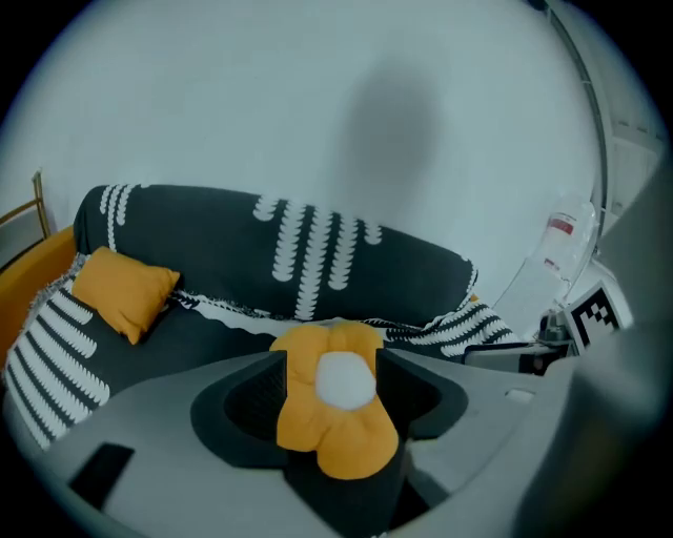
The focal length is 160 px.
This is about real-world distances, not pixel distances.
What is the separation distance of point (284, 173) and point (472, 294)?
77.9 centimetres

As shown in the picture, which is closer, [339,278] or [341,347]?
[341,347]

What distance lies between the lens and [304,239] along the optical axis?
1.202 feet

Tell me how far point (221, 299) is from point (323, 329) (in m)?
0.275

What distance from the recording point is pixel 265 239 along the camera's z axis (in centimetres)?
34.7

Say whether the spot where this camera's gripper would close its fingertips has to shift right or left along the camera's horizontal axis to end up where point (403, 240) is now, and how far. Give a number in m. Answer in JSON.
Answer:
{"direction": "right", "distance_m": 0.188}

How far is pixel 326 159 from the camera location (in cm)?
34.4

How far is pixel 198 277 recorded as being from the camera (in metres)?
0.332

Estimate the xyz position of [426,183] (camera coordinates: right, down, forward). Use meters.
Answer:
(0.263, -0.256, 0.395)

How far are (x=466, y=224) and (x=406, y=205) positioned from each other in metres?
0.275

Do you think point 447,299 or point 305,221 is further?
point 447,299

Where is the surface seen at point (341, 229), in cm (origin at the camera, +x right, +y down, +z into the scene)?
(1.4, -10.3, 38.5)

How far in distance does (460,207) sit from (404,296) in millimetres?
363

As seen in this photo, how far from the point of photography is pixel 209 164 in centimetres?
30.1

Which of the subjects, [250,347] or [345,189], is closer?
[250,347]

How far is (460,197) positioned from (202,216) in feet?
2.433

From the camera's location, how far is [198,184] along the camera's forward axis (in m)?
0.316

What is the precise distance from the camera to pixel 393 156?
0.351 metres

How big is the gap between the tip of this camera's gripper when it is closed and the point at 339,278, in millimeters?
293

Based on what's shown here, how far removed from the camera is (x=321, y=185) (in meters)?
0.374

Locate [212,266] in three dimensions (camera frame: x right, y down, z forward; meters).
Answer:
(-0.297, -0.013, 0.333)

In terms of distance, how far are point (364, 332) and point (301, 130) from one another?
19.42 inches

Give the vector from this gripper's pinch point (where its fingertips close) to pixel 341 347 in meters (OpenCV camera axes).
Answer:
(0.004, 0.107, 0.210)

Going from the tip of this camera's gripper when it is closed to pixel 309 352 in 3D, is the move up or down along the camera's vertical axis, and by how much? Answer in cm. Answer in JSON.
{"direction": "down", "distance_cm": 10.1}

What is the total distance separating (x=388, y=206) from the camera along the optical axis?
0.422 meters
